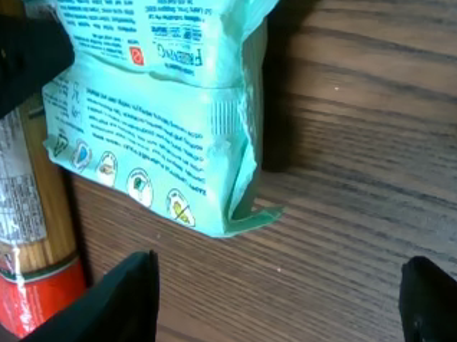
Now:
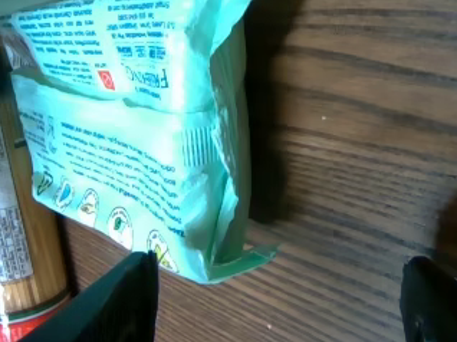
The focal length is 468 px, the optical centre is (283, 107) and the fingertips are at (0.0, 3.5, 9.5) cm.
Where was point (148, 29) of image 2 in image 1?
[186, 13]
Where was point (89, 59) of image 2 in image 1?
[123, 35]
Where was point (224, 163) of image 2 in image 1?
[247, 133]
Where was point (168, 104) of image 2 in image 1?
[201, 79]
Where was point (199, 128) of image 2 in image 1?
[226, 102]
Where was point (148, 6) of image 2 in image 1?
out of view
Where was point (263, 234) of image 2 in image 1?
[276, 190]
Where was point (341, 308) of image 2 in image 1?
[346, 249]
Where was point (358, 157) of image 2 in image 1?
[366, 121]
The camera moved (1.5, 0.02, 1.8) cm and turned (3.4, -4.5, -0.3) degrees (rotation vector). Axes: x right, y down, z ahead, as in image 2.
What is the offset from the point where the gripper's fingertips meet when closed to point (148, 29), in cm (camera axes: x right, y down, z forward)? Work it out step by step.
In image 1: (186, 13)
Lens distortion: small
With the camera's turn undone = (186, 13) rotated by (-3.4, 4.5, 0.3) degrees = (225, 42)
Disparity in x = 225 - 148 = 77 px
Pixels from centre = 225 - 283 = -58 px
Depth = (focal length * move right - pixels from centre * move ahead) / disparity = (468 * 1.5 - (-58) * 1.8) / 77 = (702 - (-104.4)) / 77 = 806.4 / 77 = 10.5 cm
Right of the camera = (x - centre x) * depth / focal length = (148 - 283) * 10.5 / 468 = -3.0 cm
Down from the camera = (y - centre y) * depth / focal length = (29 - 107) * 10.5 / 468 = -1.8 cm
Offset = (right, down, depth) - fingertips = (-3.0, -1.8, 10.5) - (0.0, 3.5, 9.5) = (-3.0, -5.3, 1.0) cm
Between the fingers? no
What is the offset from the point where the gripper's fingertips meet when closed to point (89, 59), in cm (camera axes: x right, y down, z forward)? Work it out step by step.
In image 1: (123, 35)
Lens distortion: small
With the camera's turn undone = (123, 35) rotated by (-3.4, 4.5, 0.3) degrees = (164, 64)
Disparity in x = 164 - 89 = 75 px
Pixels from centre = 164 - 283 = -119 px
Depth = (focal length * move right - pixels from centre * move ahead) / disparity = (468 * 1.5 - (-119) * 1.8) / 75 = (702 - (-214.2)) / 75 = 916.2 / 75 = 12.2 cm
Right of the camera = (x - centre x) * depth / focal length = (89 - 283) * 12.2 / 468 = -5.1 cm
Down from the camera = (y - centre y) * depth / focal length = (59 - 107) * 12.2 / 468 = -1.3 cm
Offset = (right, down, depth) - fingertips = (-5.1, -1.3, 12.2) - (0.0, 3.5, 9.5) = (-5.1, -4.8, 2.7) cm
Between the fingers? no
